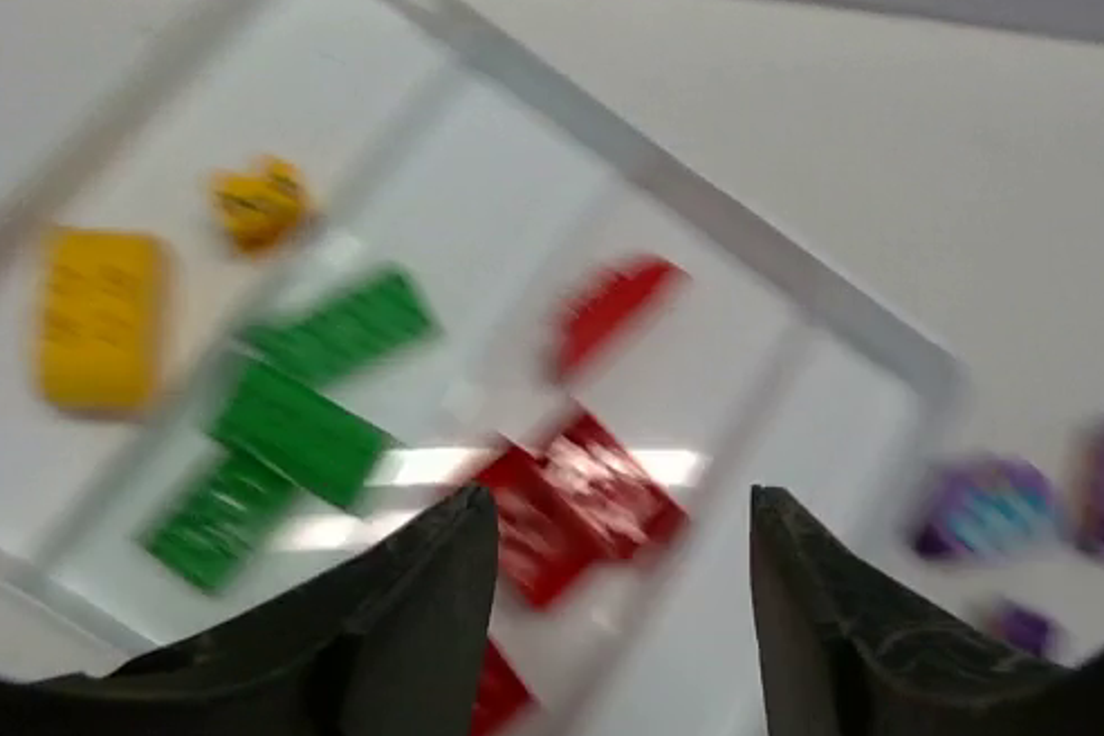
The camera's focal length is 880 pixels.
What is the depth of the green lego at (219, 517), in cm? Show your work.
Physical size ≈ 4.5 cm
Opposite edges: (175, 571), (263, 466)
Apparent size = √((263 - 175)² + (571 - 466)²) = 137 px
Depth = focal length × physical size / apparent size = 880 × 4.5 / 137 = 28.9 cm
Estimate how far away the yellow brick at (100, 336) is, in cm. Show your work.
Physical size ≈ 6.1 cm
Opposite edges: (94, 410), (109, 232)
Apparent size = √((109 - 94)² + (410 - 232)²) = 179 px
Depth = focal length × physical size / apparent size = 880 × 6.1 / 179 = 30.0 cm
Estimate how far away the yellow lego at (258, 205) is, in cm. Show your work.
Physical size ≈ 3.0 cm
Opposite edges: (221, 219), (303, 190)
Apparent size = √((303 - 221)² + (219 - 190)²) = 87 px
Depth = focal length × physical size / apparent size = 880 × 3.0 / 87 = 30.3 cm
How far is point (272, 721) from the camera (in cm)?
6.3
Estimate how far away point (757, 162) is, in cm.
42.1
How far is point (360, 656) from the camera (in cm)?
8.1
